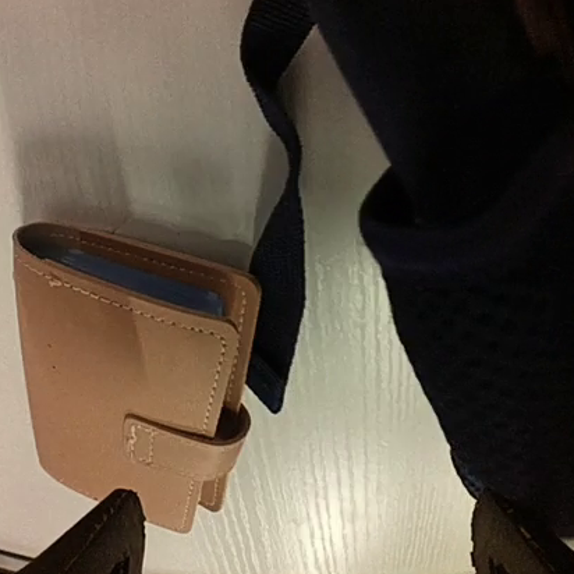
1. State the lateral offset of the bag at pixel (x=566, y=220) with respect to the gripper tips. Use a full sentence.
The left/right gap between the gripper fingers and the bag at pixel (x=566, y=220) measures 1.3 in to the right.
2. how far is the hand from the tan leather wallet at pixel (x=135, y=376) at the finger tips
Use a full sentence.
Distance from the claw tips to the tan leather wallet at pixel (x=135, y=376) is estimated at 2.6 in.
